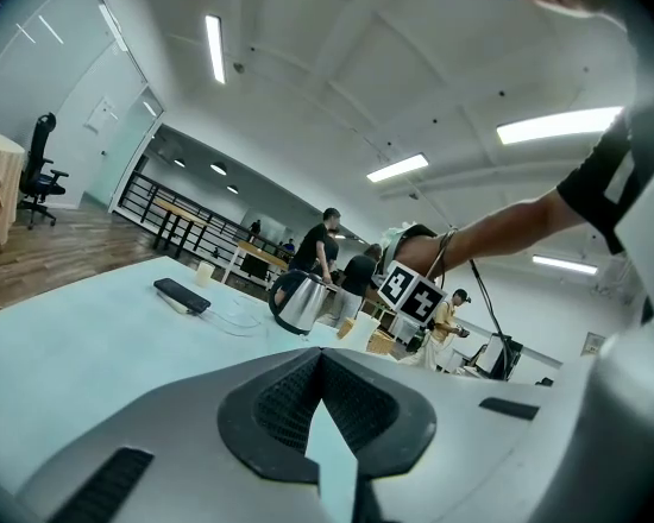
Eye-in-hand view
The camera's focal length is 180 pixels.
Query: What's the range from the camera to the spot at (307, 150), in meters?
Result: 3.577 meters
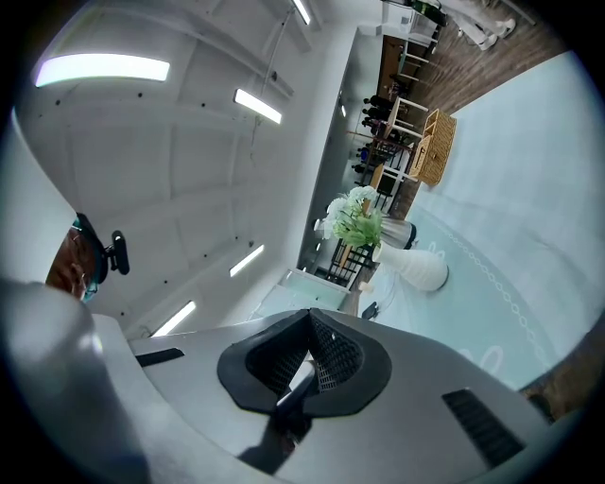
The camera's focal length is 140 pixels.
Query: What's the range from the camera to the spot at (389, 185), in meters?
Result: 3.055 meters
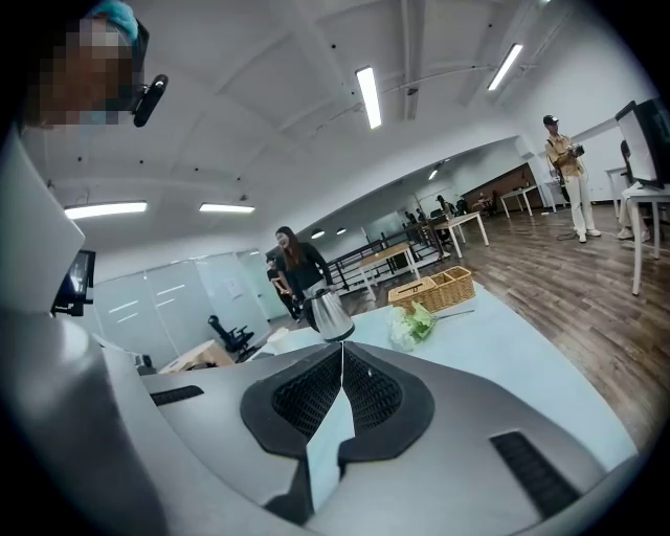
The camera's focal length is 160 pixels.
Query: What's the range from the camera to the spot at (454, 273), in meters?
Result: 0.551 meters
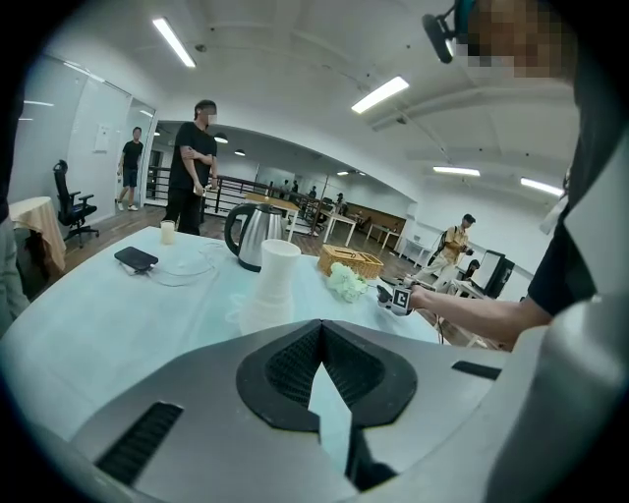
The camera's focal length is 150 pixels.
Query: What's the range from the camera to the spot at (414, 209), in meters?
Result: 4.793 meters
